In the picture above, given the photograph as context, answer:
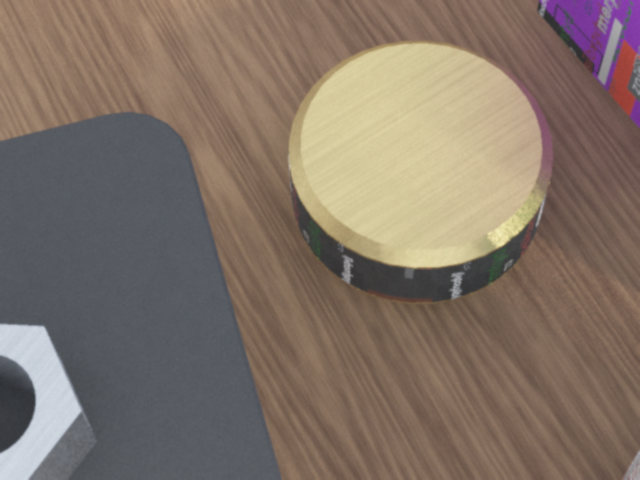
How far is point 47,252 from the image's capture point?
330mm

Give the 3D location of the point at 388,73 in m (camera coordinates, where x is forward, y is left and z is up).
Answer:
(0.442, -0.022, 0.055)

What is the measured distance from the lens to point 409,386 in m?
0.429

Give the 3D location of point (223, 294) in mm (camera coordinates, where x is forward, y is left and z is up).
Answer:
(324, 23, -13)

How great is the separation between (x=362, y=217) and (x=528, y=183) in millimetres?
53

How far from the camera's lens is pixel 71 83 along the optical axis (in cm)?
48.4

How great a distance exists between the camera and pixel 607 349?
1.421 ft

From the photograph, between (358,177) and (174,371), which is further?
(358,177)

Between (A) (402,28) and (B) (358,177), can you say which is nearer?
(B) (358,177)

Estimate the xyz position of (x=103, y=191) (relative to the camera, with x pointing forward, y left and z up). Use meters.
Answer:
(0.338, 0.054, 0.012)

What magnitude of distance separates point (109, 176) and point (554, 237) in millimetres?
174

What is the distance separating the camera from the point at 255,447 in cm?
30.6

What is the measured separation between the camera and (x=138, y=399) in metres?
0.312

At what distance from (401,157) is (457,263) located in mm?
39

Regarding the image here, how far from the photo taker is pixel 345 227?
0.416m

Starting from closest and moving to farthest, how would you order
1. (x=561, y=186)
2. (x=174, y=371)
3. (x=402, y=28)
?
1. (x=174, y=371)
2. (x=561, y=186)
3. (x=402, y=28)

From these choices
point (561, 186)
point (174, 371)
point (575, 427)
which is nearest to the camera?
point (174, 371)

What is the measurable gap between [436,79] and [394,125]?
23mm

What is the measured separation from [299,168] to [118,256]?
0.362 ft

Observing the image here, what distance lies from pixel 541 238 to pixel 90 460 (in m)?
0.200

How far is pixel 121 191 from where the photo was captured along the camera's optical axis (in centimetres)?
33.8

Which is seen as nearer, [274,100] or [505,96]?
[505,96]

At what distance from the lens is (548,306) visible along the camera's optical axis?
440 millimetres
